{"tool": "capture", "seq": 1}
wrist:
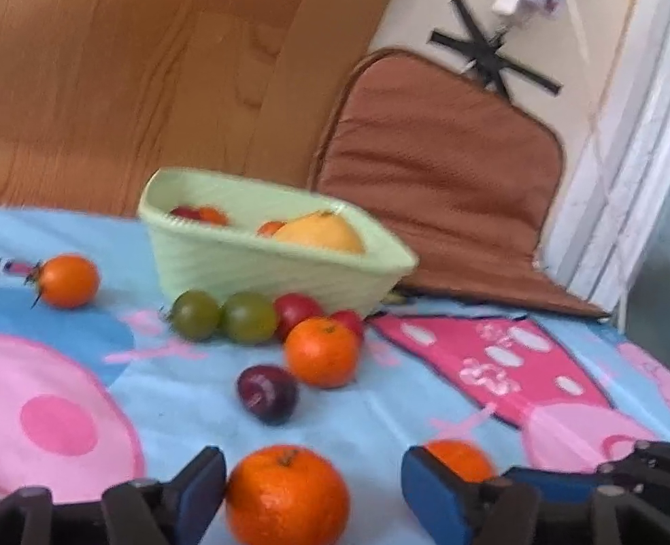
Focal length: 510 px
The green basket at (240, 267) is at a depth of 28.4 cm.
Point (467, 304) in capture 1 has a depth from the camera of 45.0 cm.
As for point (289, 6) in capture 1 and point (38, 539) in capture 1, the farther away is point (289, 6) in capture 1.
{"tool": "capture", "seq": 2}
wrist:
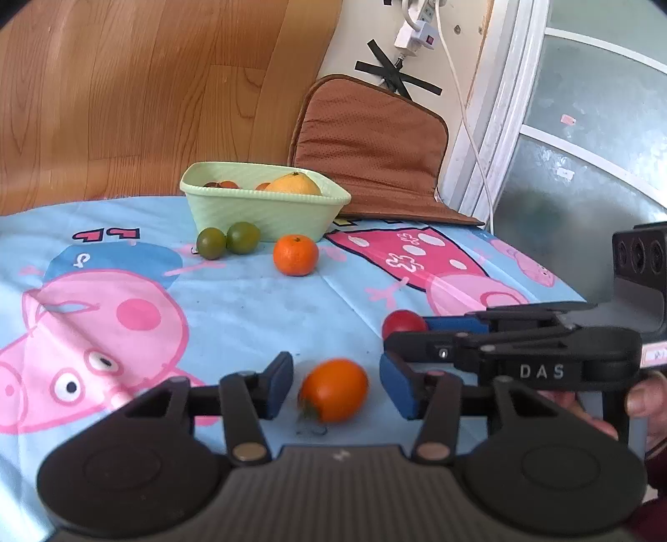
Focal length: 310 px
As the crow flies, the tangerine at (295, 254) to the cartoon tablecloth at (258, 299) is 5.0 cm.
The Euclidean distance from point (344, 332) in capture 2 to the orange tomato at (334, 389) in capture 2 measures 7.5 cm.
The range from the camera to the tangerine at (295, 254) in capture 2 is 24.8 cm.
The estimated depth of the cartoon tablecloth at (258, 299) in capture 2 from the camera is 22.1 cm.
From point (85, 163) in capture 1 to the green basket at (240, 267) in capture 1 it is 26.0 cm.
